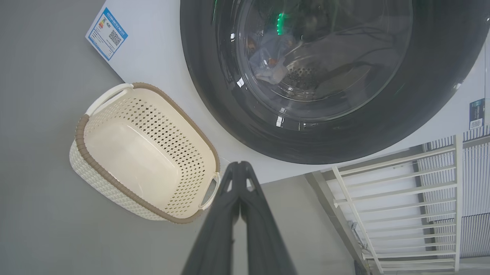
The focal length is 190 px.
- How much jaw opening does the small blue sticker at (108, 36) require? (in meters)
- 0.071 meters
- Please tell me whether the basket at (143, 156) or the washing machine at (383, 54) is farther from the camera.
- the basket
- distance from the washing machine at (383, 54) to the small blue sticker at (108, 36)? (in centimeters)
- 55.3 centimeters
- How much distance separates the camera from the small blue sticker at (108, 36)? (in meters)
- 0.405 meters
